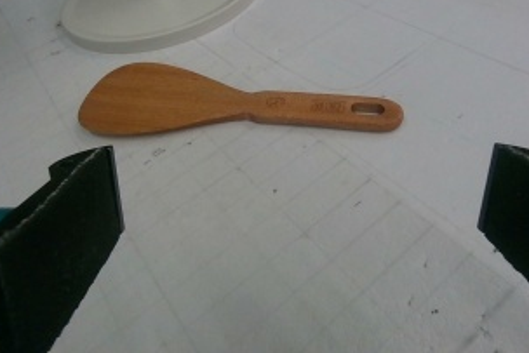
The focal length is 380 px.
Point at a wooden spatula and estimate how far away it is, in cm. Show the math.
Location: (150, 98)
Endpoints: (86, 99), (387, 99)
Span in the image = 387 - 86 = 301 px
True span ≈ 21.1 cm
Distance = focal length × true span / span in the image = 380 × 21.1 / 301 = 26.6 cm
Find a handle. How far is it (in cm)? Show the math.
Location: (319, 110)
Endpoints: (253, 105), (402, 116)
Span in the image = √((402 - 253)² + (116 - 105)²) = 149 px
True span ≈ 9.1 cm
Distance = focal length × true span / span in the image = 380 × 9.1 / 149 = 23.2 cm
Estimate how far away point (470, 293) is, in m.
0.159
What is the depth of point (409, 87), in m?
0.247
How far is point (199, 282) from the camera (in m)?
0.180
